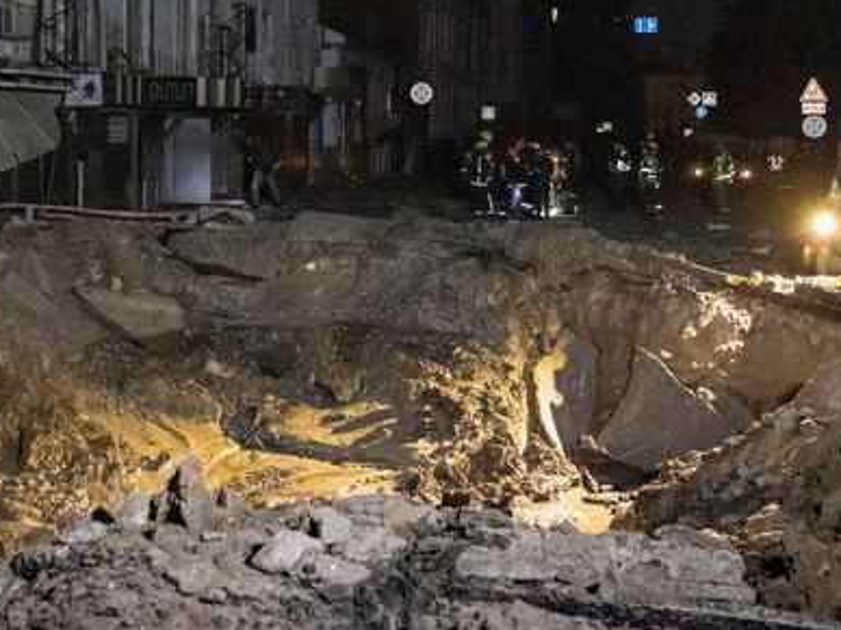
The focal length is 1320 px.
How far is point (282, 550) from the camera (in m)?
6.75
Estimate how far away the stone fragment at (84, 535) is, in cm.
702.1
